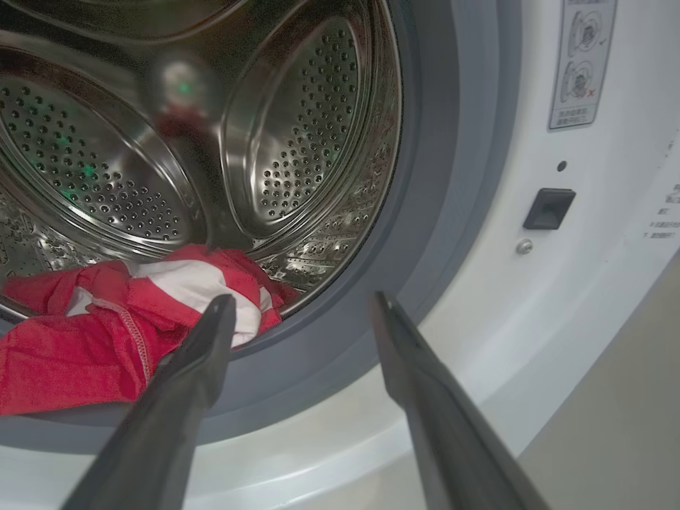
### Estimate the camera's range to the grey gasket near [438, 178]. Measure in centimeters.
16.7

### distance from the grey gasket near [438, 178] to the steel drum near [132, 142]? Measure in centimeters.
42.4

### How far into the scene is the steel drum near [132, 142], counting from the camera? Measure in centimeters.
42.9

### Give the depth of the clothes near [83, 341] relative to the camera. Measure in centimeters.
19.9

